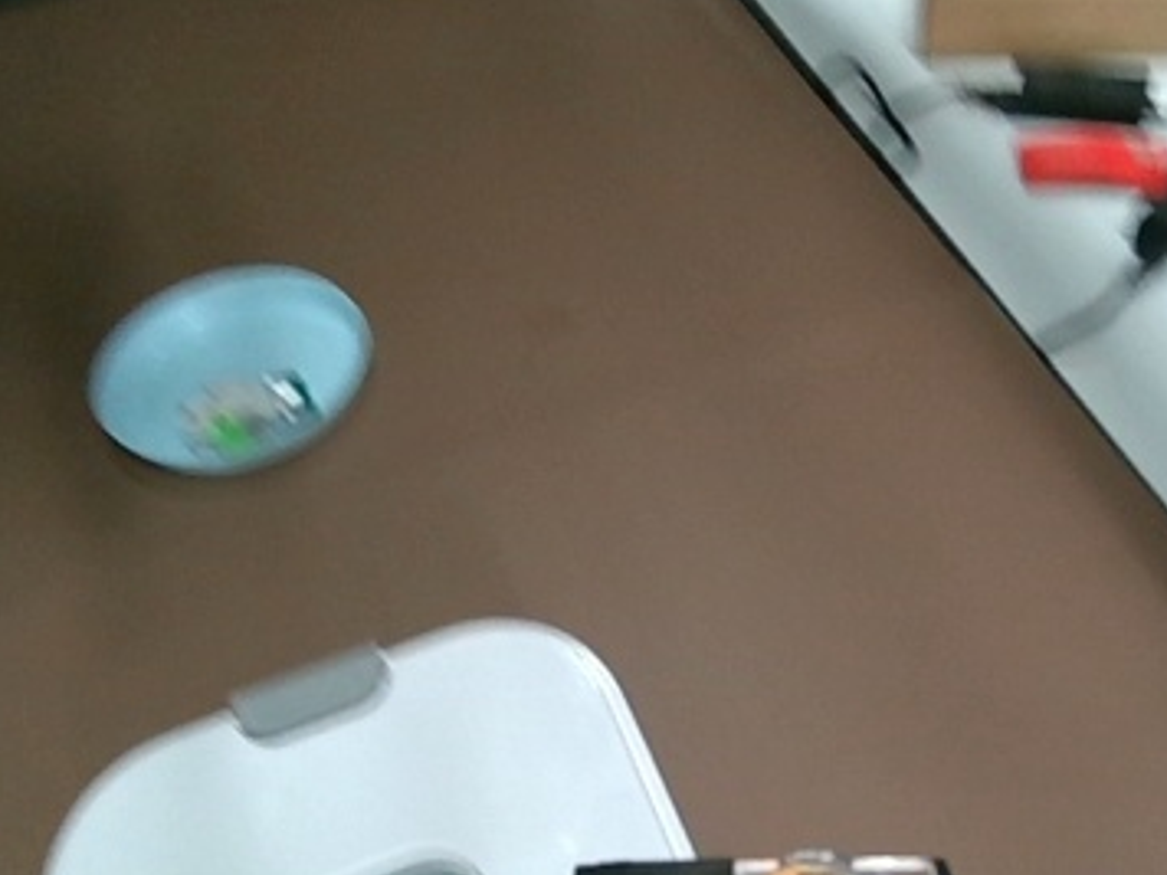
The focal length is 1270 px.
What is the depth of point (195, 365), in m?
0.884
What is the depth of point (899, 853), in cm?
64.8
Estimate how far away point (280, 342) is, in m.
0.893
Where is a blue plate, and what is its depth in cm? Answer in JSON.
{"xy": [237, 365], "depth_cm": 88.2}
